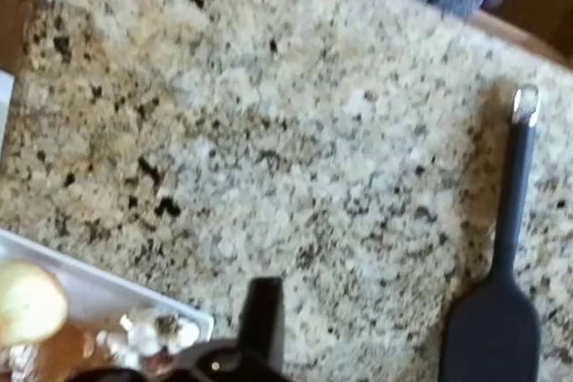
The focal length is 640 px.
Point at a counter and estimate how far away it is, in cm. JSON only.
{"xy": [318, 199], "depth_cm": 60.8}
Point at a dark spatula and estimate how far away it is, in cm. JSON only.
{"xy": [493, 355], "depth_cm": 62.3}
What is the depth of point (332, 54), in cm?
55.2
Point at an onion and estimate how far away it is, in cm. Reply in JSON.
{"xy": [19, 301], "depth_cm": 62.1}
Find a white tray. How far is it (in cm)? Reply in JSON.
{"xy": [84, 279], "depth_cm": 66.4}
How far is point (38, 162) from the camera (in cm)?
64.6
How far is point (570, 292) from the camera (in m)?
0.60
